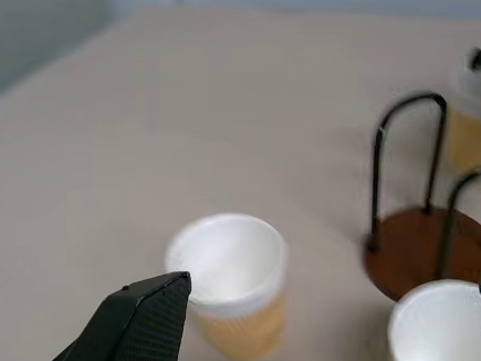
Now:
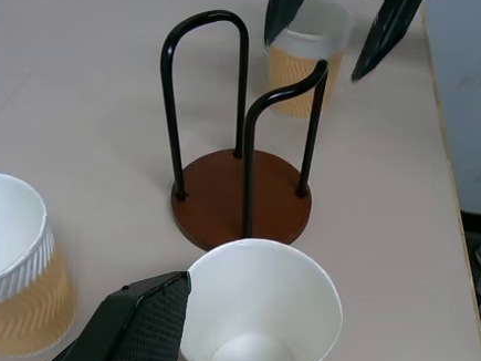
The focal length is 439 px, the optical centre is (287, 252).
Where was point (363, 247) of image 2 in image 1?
out of view
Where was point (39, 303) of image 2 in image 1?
[265, 318]
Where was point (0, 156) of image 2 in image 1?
[220, 199]
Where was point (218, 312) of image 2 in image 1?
[412, 345]
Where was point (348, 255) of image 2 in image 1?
out of view
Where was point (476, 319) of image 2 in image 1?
out of view
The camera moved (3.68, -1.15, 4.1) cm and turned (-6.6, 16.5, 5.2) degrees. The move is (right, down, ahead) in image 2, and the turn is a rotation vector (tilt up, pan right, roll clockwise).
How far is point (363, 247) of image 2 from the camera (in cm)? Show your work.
Same point in image 1: out of view, so can't triangulate
Depth by eye ~ 32.7 cm
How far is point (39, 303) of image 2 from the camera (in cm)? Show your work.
Same point in image 1: (265, 318)
Lens distortion: small
With the camera's turn undone = (265, 318) rotated by (6.6, -16.5, -5.2) degrees = (138, 277)
Parallax in x = 138 - 39 = 99 px
Pixels from centre = 138 - 287 = -149 px
Depth = (focal length * move right - pixels from centre * move ahead) / parallax = (439 * 3.68 - (-149) * 4.1) / 99 = (1615.52 - (-610.9)) / 99 = 2226.42 / 99 = 22.5 cm
